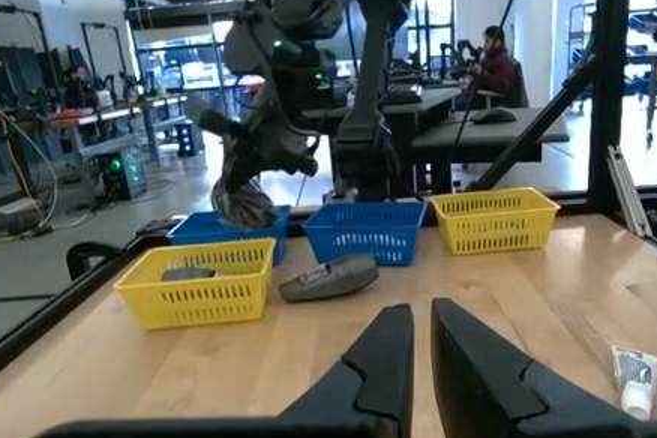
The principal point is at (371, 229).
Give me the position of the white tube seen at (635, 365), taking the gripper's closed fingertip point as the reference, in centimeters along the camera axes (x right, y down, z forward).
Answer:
(19.6, 8.6, 26.7)
